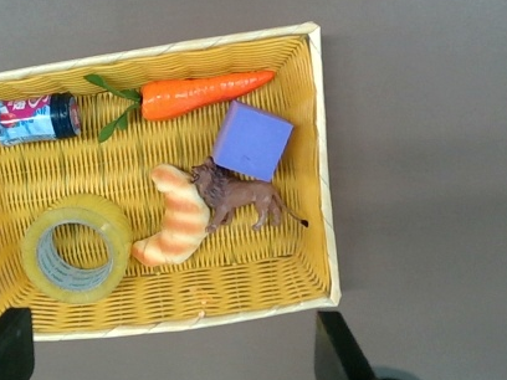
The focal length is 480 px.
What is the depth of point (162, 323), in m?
0.511
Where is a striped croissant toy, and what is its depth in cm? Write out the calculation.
Location: (187, 216)
Edge pixels: (163, 264), (186, 172)
Size in pixels = √((186 − 163)² + (264 − 172)²) = 95 px
True size ≈ 10.4 cm
Depth = focal length × true size / size in pixels = 480 × 10.4 / 95 = 52.5 cm
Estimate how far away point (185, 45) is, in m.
0.454
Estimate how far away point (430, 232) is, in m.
0.553
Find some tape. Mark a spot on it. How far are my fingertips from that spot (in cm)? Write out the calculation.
Where the fingertips would meet: at (178, 322), depth ≈ 16.4 cm
Tape: at (65, 282), depth ≈ 52.6 cm
Forward = object depth − fingertip depth = 52.6 − 16.4 = 36.2 cm
Right of the fingertips ≈ -14.9 cm
Down from the fingertips ≈ 8.9 cm
Straight-line distance = √(forward² + right² + down²) = √(36.2² + (-14.9)² + 8.9²) = 40.1 cm
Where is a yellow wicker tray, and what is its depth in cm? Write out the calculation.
Location: (245, 275)
Edge pixels: (119, 53), (162, 331)
Size in pixels = √((162 − 119)² + (331 − 53)²) = 281 px
True size ≈ 29.1 cm
Depth = focal length × true size / size in pixels = 480 × 29.1 / 281 = 49.7 cm
